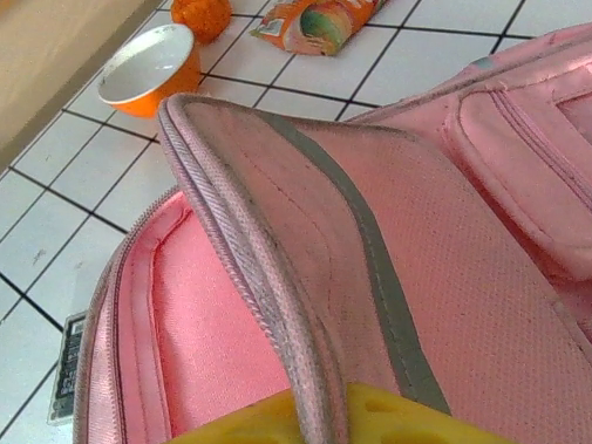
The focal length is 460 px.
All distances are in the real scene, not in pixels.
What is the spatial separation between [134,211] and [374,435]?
0.42 m

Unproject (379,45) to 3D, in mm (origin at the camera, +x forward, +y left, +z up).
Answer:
(448, -81, 170)

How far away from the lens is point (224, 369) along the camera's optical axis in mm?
166

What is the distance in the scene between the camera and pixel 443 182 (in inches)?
8.97

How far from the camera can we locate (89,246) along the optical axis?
453 mm

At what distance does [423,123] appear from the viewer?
0.863 ft

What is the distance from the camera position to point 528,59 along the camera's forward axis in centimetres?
26.5

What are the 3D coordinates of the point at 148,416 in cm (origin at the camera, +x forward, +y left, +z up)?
(15.3, 4.9, -6.5)

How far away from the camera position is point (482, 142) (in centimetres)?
24.3

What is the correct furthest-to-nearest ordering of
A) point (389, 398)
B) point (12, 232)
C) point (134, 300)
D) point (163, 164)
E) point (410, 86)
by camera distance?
1. point (12, 232)
2. point (163, 164)
3. point (410, 86)
4. point (134, 300)
5. point (389, 398)

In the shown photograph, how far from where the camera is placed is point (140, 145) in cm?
51.4

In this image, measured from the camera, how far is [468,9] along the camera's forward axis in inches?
16.76

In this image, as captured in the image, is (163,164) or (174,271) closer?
(174,271)

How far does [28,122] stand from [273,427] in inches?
28.84

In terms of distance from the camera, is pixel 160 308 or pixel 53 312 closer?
pixel 160 308

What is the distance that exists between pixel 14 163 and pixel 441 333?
1.981ft

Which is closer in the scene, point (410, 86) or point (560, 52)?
point (560, 52)

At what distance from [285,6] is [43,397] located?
43.4 centimetres

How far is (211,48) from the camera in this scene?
0.57 m

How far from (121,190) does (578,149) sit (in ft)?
1.34

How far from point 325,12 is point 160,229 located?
34.6 cm

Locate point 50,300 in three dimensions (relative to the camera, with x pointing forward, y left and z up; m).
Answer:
(0.433, 0.226, -0.073)

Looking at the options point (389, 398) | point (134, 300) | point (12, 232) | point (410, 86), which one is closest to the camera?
point (389, 398)
